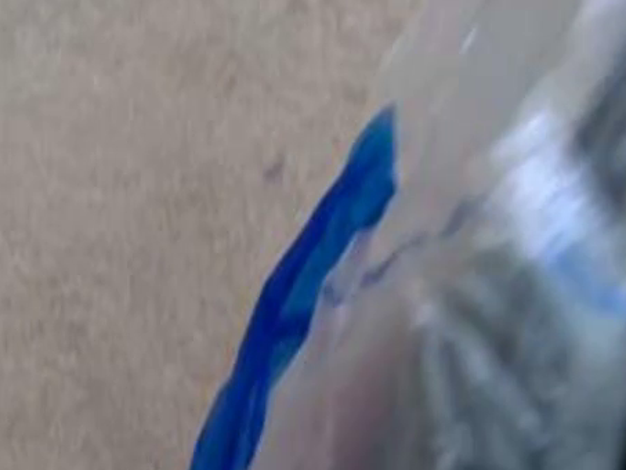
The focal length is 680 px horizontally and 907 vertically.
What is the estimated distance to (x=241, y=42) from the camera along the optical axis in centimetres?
36.8

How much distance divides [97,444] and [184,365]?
0.052m

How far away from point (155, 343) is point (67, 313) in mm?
45

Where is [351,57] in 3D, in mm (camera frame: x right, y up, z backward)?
(19, 72, -387)

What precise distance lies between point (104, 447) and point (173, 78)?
147mm

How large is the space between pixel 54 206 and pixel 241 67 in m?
0.113

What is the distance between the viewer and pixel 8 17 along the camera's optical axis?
0.334 metres

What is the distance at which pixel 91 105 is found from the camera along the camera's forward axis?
0.338 meters

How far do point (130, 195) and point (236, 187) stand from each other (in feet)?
0.181

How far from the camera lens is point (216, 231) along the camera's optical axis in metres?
0.345

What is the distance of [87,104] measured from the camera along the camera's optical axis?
1.106 feet

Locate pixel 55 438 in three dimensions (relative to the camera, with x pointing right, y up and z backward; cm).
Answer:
(-12.3, -7.3, -30.4)

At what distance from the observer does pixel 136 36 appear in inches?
13.83

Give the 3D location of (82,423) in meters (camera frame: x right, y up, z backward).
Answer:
(-0.111, -0.068, -0.308)

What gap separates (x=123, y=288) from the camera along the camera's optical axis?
1.068ft

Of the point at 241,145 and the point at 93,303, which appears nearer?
the point at 93,303

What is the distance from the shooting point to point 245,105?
0.362m

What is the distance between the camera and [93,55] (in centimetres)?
34.3

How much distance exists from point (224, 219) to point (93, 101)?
8.1 centimetres
